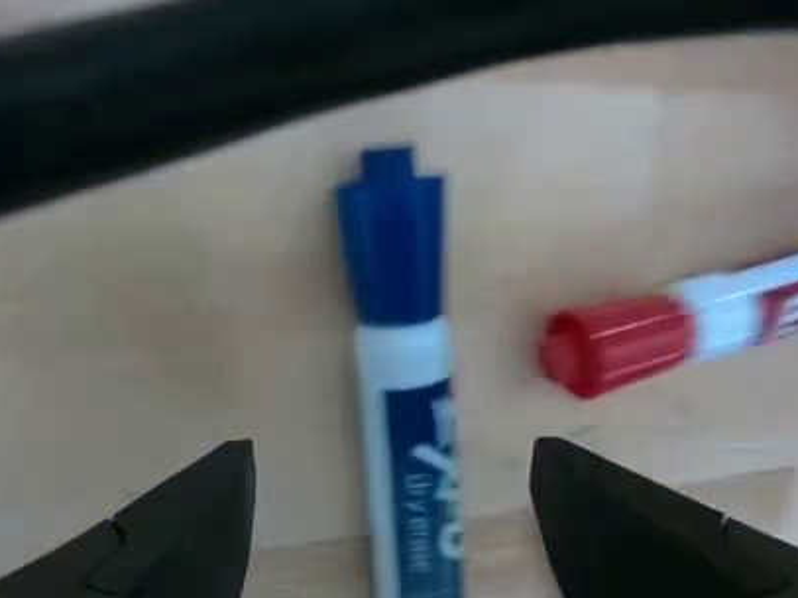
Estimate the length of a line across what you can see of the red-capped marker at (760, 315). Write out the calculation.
Physical size: about 1.5 cm
Edges: (748, 267), (768, 342)
Apparent size = sqrt((768 - 748)^2 + (342 - 267)^2) = 78 px
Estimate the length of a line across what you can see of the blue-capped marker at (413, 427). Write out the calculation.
Physical size: about 1.6 cm
Edges: (362, 430), (452, 425)
Apparent size = sqrt((452 - 362)^2 + (430 - 425)^2) = 90 px
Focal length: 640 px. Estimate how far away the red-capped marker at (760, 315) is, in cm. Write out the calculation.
Depth = focal length * physical size / apparent size = 640 * 1.5 / 78 = 12.3 cm
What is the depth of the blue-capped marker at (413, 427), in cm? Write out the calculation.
Depth = focal length * physical size / apparent size = 640 * 1.6 / 90 = 11.4 cm
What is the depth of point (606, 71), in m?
0.117
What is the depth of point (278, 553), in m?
0.127
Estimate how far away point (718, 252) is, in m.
0.135
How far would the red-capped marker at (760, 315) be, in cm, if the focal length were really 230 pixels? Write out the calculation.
Depth = focal length * physical size / apparent size = 230 * 1.5 / 78 = 4.4 cm
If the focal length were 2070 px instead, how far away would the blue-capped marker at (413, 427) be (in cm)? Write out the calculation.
Depth = focal length * physical size / apparent size = 2070 * 1.6 / 90 = 36.8 cm
